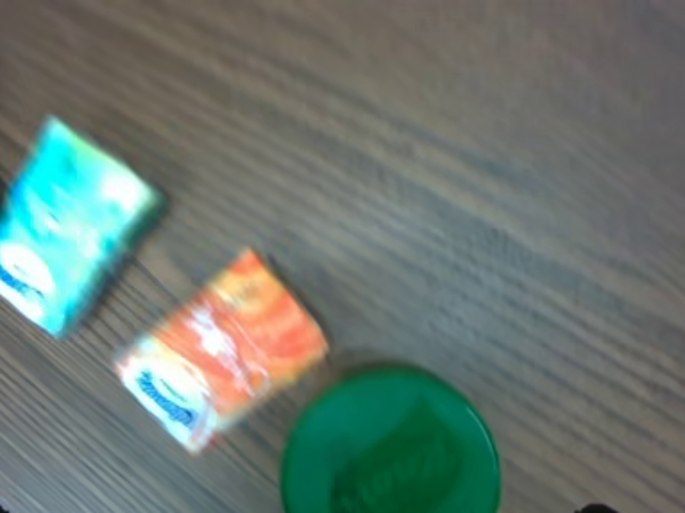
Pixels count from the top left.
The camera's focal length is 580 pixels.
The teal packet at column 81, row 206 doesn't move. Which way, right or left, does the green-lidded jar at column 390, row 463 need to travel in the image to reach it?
left

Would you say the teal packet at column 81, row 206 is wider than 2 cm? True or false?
true

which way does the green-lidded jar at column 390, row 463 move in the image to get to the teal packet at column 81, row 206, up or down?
up

